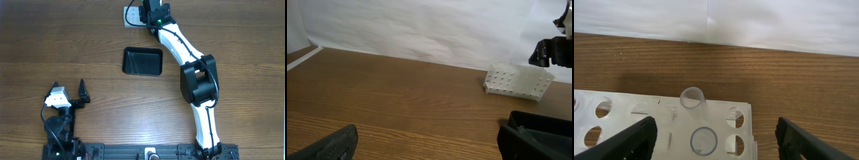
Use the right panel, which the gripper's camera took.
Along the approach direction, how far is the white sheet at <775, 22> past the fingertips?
Around 18.1 cm forward.
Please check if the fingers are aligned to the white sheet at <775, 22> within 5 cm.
No
